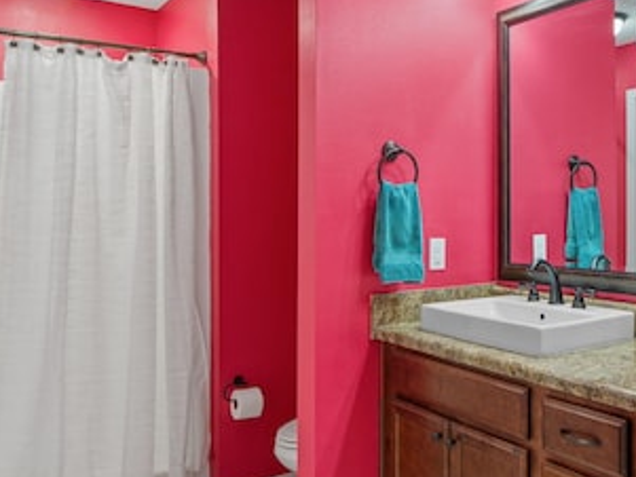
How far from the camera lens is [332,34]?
2161mm

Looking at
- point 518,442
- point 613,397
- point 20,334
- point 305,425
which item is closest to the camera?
point 613,397

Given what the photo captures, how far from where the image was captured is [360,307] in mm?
2267

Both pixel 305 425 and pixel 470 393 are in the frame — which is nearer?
pixel 470 393

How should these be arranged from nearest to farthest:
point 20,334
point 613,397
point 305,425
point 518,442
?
1. point 613,397
2. point 518,442
3. point 305,425
4. point 20,334

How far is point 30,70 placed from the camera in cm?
280

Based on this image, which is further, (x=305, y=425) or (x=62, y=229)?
(x=62, y=229)

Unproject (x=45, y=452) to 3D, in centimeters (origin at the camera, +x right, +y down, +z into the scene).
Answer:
(-101, 82, 281)

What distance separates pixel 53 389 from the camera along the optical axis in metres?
2.85

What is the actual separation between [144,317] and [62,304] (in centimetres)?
31

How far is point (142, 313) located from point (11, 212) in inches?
25.0

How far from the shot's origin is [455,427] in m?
1.93

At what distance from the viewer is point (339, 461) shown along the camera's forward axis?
2262 mm

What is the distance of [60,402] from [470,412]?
174 cm

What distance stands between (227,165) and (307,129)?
0.96 m

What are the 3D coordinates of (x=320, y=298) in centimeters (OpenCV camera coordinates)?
(2, 19, 220)

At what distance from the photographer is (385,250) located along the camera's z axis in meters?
2.18

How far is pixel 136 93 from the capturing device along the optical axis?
298 cm

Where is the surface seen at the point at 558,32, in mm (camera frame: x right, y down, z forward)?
(872, -748, 2237)

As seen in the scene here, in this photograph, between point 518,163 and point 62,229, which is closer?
point 518,163

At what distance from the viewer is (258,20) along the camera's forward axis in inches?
123

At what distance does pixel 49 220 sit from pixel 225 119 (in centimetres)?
82

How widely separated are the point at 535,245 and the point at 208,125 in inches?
62.5
